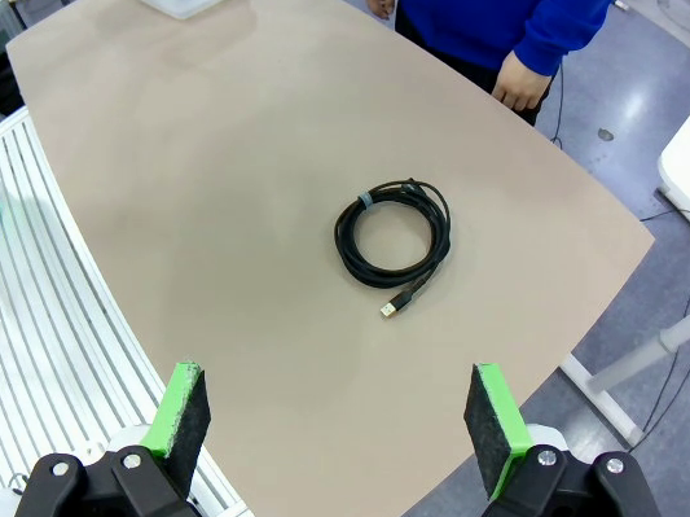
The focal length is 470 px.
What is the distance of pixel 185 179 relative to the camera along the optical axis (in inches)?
23.20

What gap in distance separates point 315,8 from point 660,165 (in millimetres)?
673

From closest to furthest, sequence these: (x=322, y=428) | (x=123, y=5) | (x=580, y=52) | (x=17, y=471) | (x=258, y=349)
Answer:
(x=322, y=428) < (x=258, y=349) < (x=17, y=471) < (x=123, y=5) < (x=580, y=52)

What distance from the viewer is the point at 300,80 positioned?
681 millimetres

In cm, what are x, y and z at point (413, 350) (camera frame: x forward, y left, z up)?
(48.0, -7.2, -9.6)

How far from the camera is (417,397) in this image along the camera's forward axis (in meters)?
0.457

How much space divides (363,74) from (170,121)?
0.997 ft

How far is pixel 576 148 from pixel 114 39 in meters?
1.787

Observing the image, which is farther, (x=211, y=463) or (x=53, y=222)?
(x=53, y=222)

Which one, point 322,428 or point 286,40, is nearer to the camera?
point 322,428

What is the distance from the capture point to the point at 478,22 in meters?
0.760

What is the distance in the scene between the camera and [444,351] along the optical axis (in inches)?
18.88

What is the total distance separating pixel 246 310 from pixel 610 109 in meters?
2.154

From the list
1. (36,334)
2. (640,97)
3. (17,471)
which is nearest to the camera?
(17,471)

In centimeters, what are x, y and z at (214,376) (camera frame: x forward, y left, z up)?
(46.5, 13.6, -12.4)

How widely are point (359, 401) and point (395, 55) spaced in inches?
21.56

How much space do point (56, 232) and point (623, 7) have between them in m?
3.417

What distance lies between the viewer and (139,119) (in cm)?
64.7

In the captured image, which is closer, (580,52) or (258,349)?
(258,349)

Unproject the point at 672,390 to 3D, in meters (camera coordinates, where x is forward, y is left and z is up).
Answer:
(1.277, -1.129, -0.451)

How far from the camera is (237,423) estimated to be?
0.441m

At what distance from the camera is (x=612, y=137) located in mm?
1845

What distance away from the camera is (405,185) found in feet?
1.824
